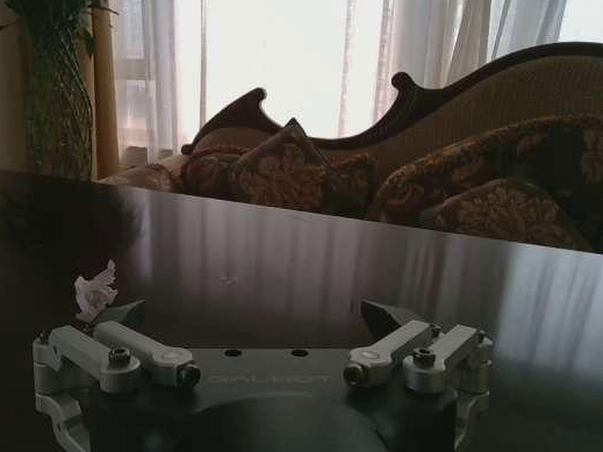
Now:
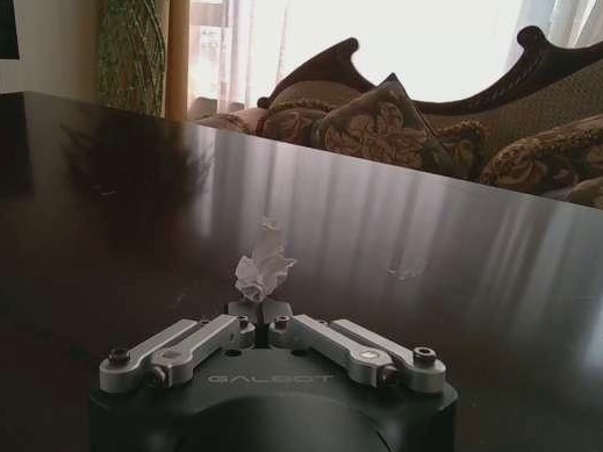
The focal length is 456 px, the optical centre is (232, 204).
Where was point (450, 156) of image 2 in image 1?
[347, 185]
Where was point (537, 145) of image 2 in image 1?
[414, 171]
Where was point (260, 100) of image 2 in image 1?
[184, 147]
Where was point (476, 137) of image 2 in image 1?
[368, 167]
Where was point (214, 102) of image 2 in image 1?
[144, 150]
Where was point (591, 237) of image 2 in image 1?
[370, 244]
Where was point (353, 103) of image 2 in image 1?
[262, 147]
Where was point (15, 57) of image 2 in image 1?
out of view
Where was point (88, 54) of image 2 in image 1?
[17, 112]
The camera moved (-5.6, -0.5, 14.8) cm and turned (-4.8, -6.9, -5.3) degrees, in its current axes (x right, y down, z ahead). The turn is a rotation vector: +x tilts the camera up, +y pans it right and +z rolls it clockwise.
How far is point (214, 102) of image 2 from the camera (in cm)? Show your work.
Same point in image 1: (144, 150)
Lens distortion: small
Corrected for the turn = (144, 150) rotated by (4.8, 6.9, 5.3) degrees = (206, 107)
Parallax in x = 206 − 214 = -8 px, too small to triangulate
Depth ≈ 270.5 cm
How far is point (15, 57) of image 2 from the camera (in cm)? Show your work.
Same point in image 1: out of view, so can't triangulate
Depth ≈ 209.4 cm
